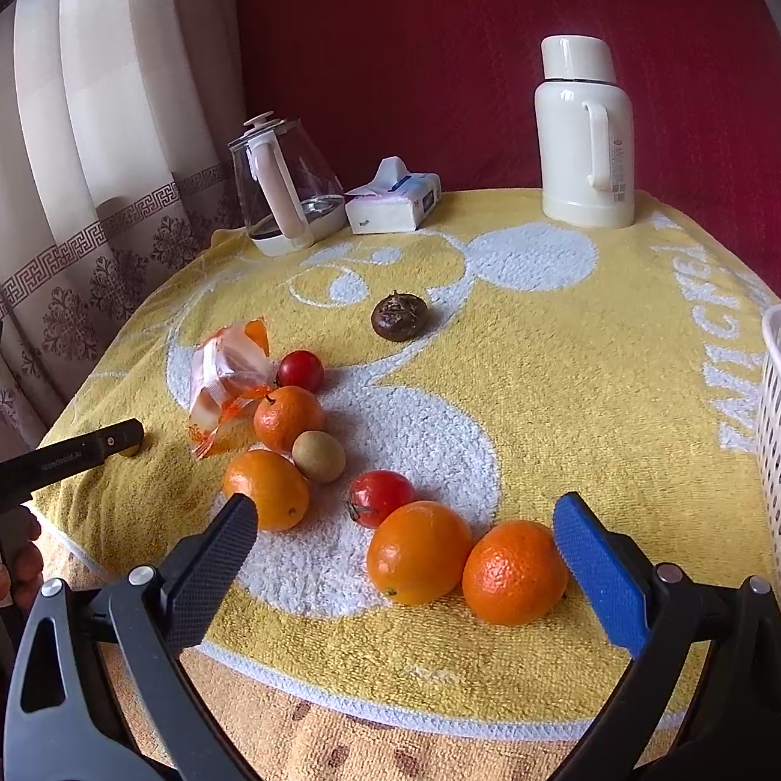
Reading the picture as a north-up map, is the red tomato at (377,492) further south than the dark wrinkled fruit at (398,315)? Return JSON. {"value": "yes"}
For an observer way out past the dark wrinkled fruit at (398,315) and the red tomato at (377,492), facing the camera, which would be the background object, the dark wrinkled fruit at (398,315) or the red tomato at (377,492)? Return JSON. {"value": "the red tomato"}
